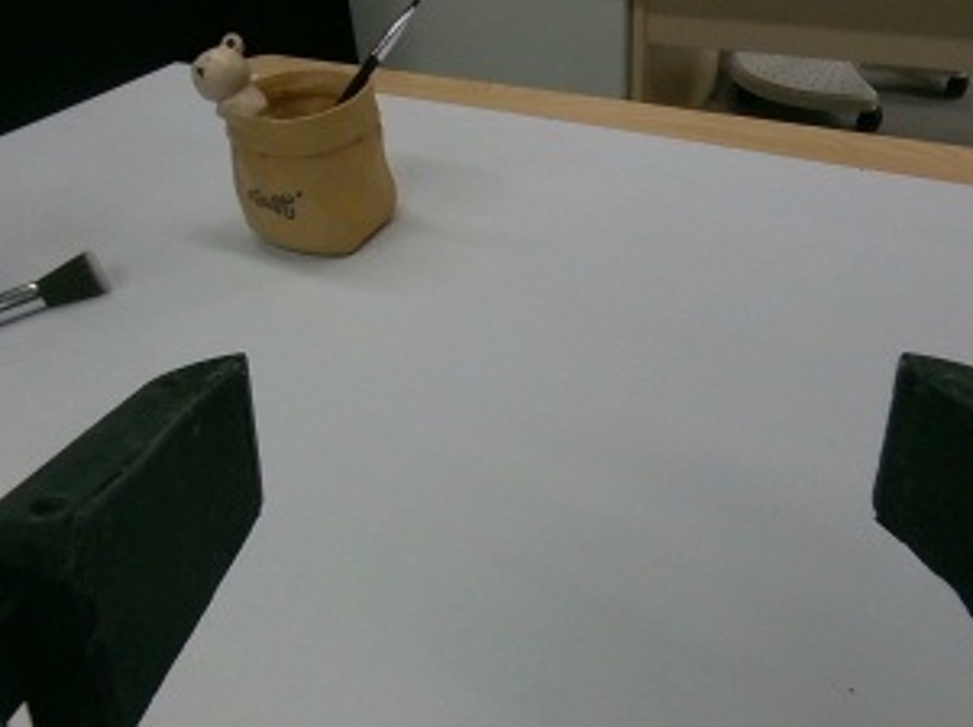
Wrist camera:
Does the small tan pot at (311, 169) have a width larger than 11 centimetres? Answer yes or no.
No

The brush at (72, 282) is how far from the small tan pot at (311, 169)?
13.9 centimetres

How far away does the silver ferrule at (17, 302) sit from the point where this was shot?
34.9 centimetres

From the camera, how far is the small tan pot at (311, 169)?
33.9 centimetres

